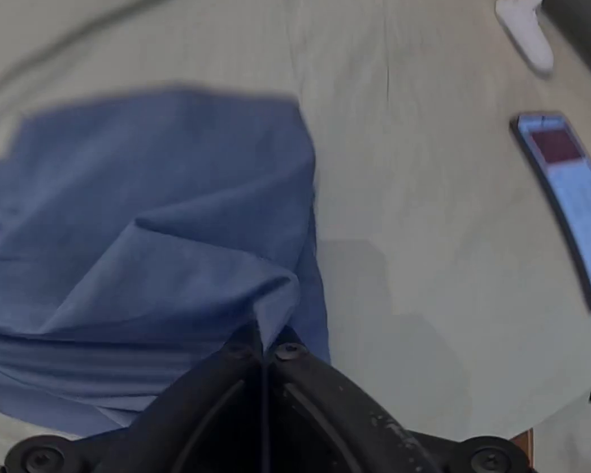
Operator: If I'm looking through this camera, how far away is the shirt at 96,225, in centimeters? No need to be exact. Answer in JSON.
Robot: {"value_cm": 16}
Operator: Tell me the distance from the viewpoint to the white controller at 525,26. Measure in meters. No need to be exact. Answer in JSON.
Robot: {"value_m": 0.23}
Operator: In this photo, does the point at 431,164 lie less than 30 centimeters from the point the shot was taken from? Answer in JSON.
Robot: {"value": true}
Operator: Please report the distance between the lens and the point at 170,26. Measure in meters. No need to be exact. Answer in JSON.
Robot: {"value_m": 0.23}
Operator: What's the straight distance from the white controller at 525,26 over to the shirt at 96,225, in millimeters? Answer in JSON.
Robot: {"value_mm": 428}
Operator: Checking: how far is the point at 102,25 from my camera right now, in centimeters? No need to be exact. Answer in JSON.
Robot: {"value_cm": 23}
